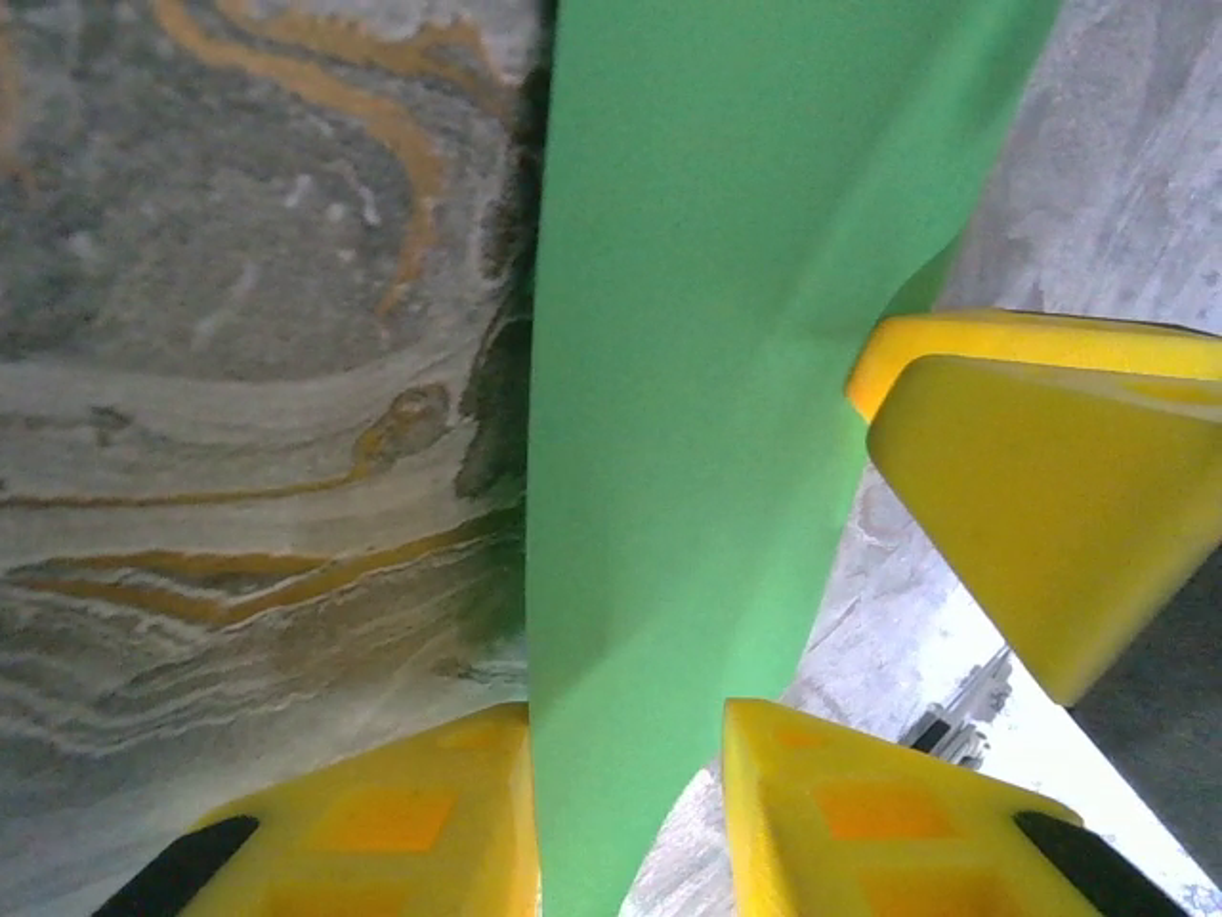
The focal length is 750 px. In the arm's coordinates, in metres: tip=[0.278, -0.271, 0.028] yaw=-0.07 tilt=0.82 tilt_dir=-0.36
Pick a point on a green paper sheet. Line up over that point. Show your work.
Green paper sheet: pixel (760, 163)
Spot straight below the gripper: (563, 683)
Gap right in the picture ≈ 0.033 m
Gap up in the picture ≈ 0.060 m
Picture right, in the arm's axes = (cos(yaw), sin(yaw)) = (cos(-0.07), sin(-0.07)) = (0.998, -0.070)
Picture up, in the arm's axes = (-sin(yaw), cos(yaw)) = (0.070, 0.998)
Move = gap right · picture right + gap up · picture up = 0.033 · (0.998, -0.070) + 0.060 · (0.070, 0.998) = (0.037, 0.058) m
Target = tip + move = (0.278, -0.271) + (0.037, 0.058) = (0.315, -0.213) m
Distance to move = √(0.037² + 0.058²) = 0.069 m
Lined up before the move (within 0.02 m)? 0.069 ≥ 0.02, so no
